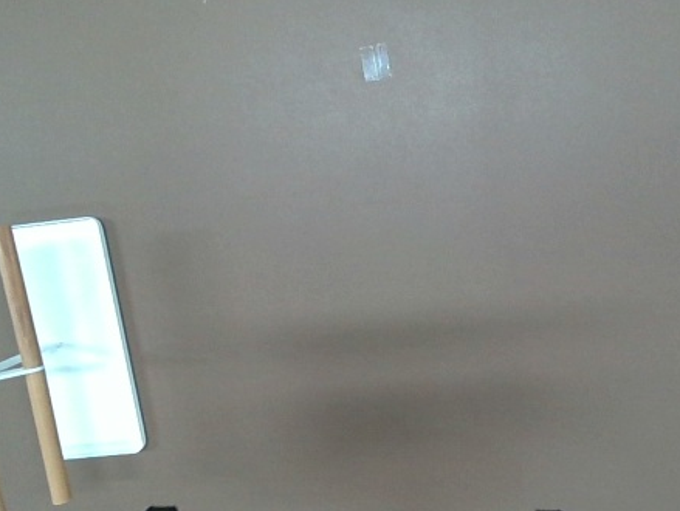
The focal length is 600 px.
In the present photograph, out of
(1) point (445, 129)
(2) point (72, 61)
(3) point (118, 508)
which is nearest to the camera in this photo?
(1) point (445, 129)

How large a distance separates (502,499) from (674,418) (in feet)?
0.618

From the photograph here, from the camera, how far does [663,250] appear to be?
1.751 ft

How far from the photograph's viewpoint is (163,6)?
22.41 inches

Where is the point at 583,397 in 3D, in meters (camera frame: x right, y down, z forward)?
(0.238, 0.138, 0.560)

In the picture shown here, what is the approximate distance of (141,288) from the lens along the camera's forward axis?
0.605 meters

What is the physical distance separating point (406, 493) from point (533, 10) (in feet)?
1.559

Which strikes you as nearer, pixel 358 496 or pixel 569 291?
pixel 569 291

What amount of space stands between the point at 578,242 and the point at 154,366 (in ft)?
1.416

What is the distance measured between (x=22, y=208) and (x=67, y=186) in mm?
51

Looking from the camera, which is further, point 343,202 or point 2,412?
point 2,412

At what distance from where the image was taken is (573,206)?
541 millimetres

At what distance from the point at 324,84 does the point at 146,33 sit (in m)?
0.168

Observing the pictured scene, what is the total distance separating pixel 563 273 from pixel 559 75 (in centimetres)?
17.9

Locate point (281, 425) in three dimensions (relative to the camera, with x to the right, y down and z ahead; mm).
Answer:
(-59, 172, 604)

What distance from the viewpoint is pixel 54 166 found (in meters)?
0.602

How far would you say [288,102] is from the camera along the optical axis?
565 mm

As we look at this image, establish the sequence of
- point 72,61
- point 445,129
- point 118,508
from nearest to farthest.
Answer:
point 445,129 → point 72,61 → point 118,508

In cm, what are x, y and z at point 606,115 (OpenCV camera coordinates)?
(24.0, -12.6, 52.7)

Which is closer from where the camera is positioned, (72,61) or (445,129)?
(445,129)

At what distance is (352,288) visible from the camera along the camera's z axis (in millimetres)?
577

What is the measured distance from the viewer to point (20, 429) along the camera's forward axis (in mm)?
642

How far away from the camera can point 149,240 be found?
23.54 inches
